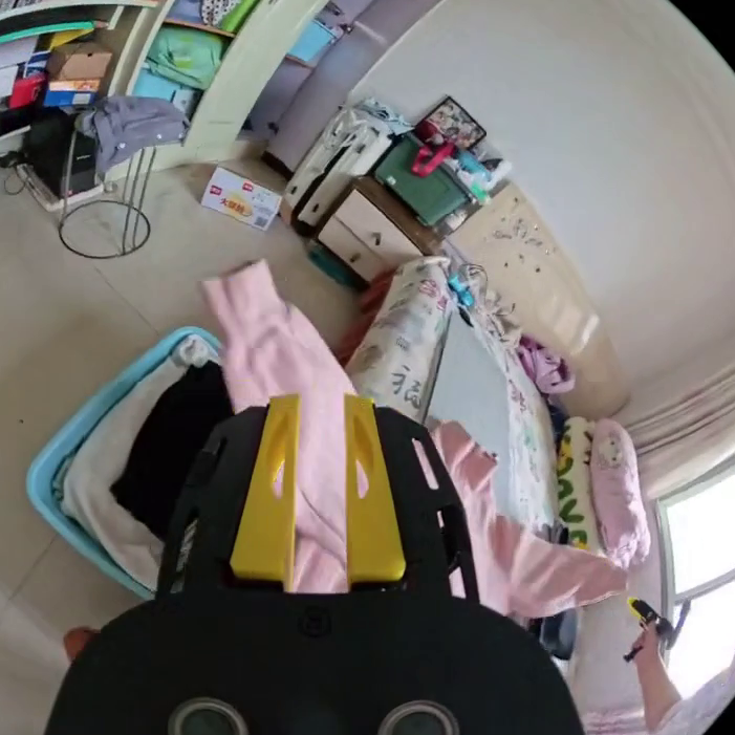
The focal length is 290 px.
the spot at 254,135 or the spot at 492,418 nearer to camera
the spot at 492,418

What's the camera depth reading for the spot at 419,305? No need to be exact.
1.0m

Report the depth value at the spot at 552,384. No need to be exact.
1.6m

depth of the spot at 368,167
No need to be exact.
1.3m

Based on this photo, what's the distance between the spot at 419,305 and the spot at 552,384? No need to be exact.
1.2m

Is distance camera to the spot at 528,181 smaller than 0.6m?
no

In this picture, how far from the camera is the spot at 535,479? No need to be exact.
1.0m

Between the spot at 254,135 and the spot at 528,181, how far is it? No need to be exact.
1.6m

